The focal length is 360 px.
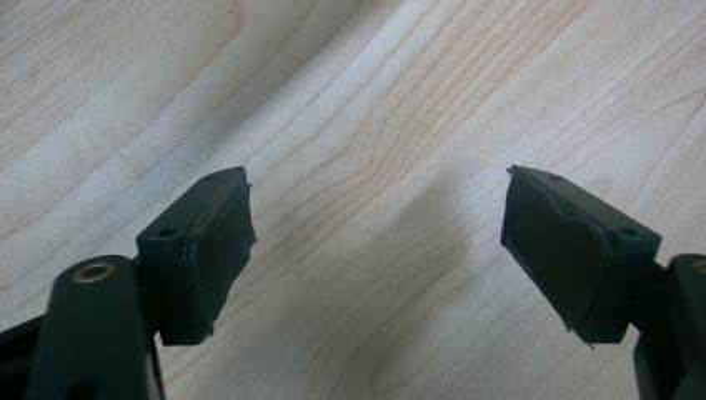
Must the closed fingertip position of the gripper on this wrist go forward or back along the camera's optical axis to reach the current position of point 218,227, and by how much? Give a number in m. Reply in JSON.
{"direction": "back", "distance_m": 0.030}

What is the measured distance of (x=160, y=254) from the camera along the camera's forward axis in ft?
0.219

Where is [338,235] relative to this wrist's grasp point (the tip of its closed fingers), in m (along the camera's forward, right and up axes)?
(0.009, -0.009, -0.016)

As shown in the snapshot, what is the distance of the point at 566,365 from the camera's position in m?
0.117

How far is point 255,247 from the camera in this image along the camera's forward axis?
0.377 feet

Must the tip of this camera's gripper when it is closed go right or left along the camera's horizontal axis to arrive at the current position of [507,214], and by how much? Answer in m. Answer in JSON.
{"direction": "right", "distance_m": 0.038}

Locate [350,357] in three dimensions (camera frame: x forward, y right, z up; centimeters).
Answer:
(11.4, -0.1, -5.0)

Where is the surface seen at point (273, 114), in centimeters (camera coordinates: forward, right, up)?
(11.8, -2.6, 2.8)

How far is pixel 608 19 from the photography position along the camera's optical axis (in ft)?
0.411

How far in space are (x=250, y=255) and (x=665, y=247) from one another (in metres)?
0.137

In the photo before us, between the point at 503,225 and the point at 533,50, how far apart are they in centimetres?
6.2

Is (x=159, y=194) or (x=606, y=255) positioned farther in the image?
(x=159, y=194)

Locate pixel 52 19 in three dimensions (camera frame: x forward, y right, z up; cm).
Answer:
(11.6, -9.7, 5.9)

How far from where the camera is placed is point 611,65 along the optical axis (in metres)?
0.124

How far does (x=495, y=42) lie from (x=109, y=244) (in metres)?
0.143

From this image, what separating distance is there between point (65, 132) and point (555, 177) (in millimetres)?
145

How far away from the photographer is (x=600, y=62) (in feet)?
0.407

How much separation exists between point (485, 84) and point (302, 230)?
0.257 feet

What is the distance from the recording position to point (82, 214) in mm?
113

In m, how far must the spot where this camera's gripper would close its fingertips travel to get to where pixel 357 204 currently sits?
0.012

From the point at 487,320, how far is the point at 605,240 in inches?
2.35

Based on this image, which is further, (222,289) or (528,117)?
(528,117)

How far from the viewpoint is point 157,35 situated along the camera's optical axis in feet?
0.385

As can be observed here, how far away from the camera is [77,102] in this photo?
11.5 cm

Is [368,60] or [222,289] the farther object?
[368,60]
